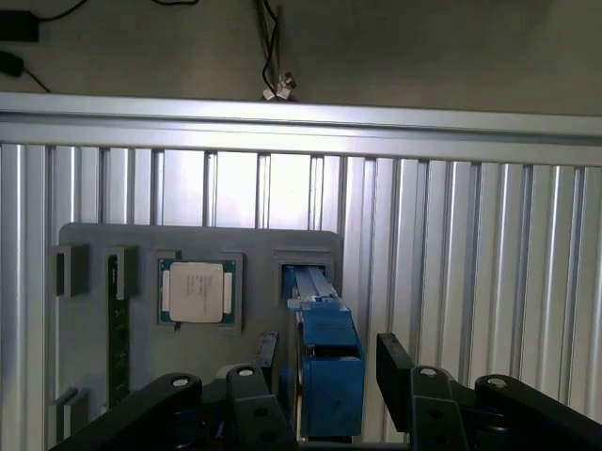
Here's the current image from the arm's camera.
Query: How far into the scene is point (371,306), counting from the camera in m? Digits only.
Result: 0.280
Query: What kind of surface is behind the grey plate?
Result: A ridged, silvery metal surface.
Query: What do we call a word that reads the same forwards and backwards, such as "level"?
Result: It is called a palindrome.
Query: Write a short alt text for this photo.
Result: A robot gripper's view of a grey fixture holding computer parts on a ridged metal surface.
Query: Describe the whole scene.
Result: A grey plate with slots and raised holders rests on a ridged silvery surface, holding a square processor and a narrow dark green circuit board. A blue object stands at the plate's right side, and black gripper fingers reach in from the bottom. Beyond a metal rail at the top is a plain, dull area with a few black cables.
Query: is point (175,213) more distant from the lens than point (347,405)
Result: yes
